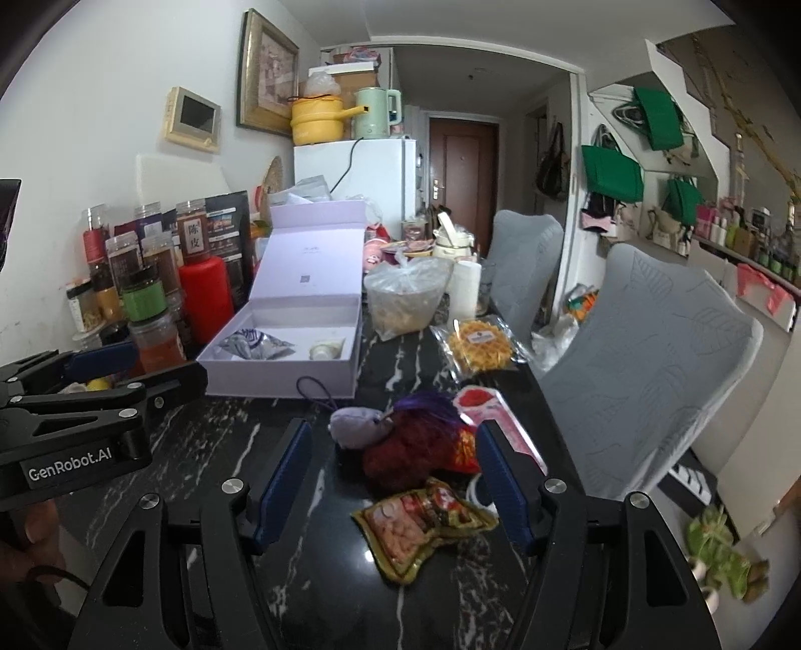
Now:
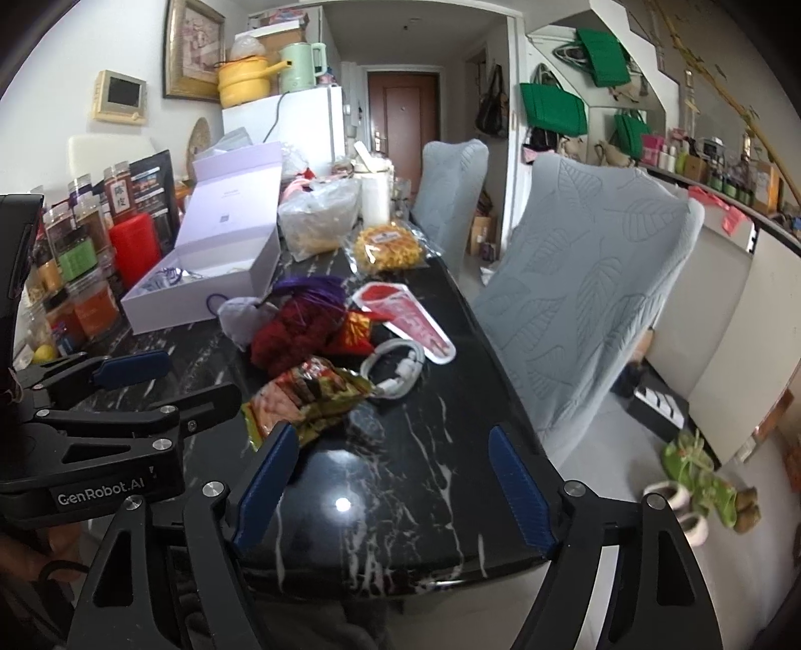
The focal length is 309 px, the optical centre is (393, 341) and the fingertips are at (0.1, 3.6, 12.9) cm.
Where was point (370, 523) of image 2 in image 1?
[478, 624]
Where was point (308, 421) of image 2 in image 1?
[430, 541]
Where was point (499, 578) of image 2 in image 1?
out of view
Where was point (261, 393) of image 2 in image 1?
[385, 514]
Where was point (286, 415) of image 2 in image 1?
[414, 540]
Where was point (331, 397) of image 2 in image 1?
[457, 526]
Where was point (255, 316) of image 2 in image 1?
[374, 431]
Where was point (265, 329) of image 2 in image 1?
[384, 447]
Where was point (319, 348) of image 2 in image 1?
[434, 468]
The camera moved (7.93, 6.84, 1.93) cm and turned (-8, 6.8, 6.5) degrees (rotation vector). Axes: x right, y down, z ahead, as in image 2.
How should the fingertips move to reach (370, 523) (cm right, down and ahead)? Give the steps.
Match in image 1: (478, 624)
Lens distortion: too large to triangulate
Depth ≈ 16.4 cm
Right of the camera ≈ -1.4 cm
Down from the camera ≈ 11.1 cm
Offset = (right, down, depth) - fingertips = (-1.4, 11.1, 16.4) - (0.1, 3.6, 12.9) = (-1.5, 7.5, 3.5) cm
Between the fingers? no
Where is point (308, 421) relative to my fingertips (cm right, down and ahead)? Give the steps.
Match in image 1: (430, 541)
Lens distortion: too large to triangulate
Depth ≈ 20.8 cm
Right of the camera ≈ -6.0 cm
Down from the camera ≈ 5.7 cm
Offset = (right, down, depth) - fingertips = (-6.0, 5.7, 20.8) - (0.1, 3.6, 12.9) = (-6.1, 2.1, 7.9) cm
Between the fingers? no
